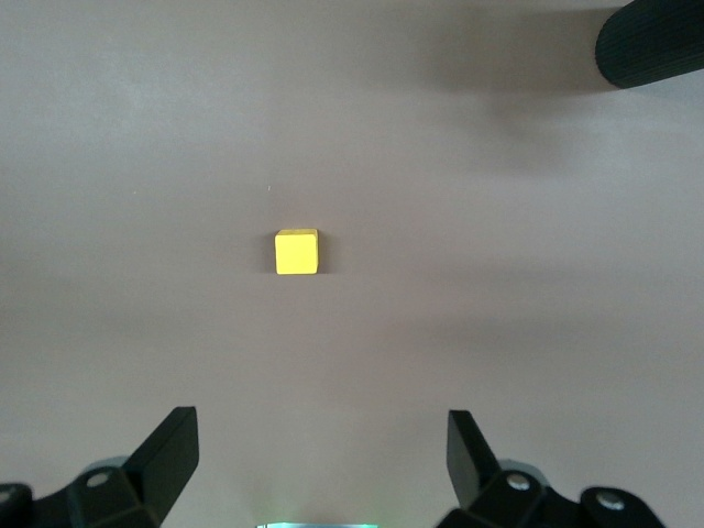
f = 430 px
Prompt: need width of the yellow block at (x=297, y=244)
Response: Approx. 50 millimeters.

